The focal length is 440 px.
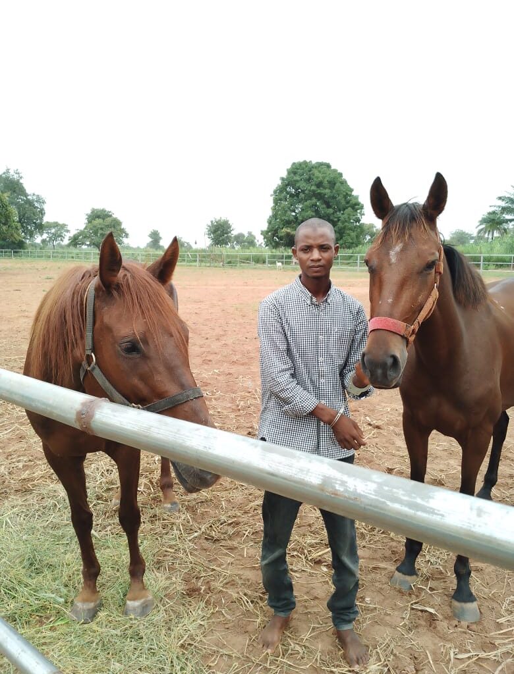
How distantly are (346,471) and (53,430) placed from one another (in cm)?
190

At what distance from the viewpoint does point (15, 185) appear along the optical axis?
181 feet

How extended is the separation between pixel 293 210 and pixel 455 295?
134 feet

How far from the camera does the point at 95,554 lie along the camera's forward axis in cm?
263

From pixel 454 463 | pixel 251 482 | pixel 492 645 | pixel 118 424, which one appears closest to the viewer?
pixel 251 482

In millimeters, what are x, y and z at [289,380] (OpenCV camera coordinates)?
(141, 189, 1894)

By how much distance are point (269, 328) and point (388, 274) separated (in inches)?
25.2

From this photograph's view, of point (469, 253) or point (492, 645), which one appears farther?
point (469, 253)

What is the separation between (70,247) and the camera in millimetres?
62906

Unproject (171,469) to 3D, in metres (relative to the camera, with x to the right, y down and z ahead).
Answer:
(-0.73, 1.12, 3.70)

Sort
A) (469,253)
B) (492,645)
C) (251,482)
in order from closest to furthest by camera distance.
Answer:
(251,482) → (492,645) → (469,253)

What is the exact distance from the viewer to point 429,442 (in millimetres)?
4539

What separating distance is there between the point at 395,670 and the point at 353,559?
1.80ft

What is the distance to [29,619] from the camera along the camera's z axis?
234 centimetres

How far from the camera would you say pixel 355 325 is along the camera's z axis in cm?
211

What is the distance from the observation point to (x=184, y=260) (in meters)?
36.0

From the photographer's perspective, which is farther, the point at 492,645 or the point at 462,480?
the point at 462,480

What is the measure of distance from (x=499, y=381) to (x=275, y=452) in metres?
2.48

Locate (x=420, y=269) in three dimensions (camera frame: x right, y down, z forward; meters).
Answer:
(0.80, -0.33, 2.13)

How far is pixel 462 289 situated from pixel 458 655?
6.27ft

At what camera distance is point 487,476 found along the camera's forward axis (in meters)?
3.64

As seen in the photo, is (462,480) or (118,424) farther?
(462,480)

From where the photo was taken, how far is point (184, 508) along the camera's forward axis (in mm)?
3393
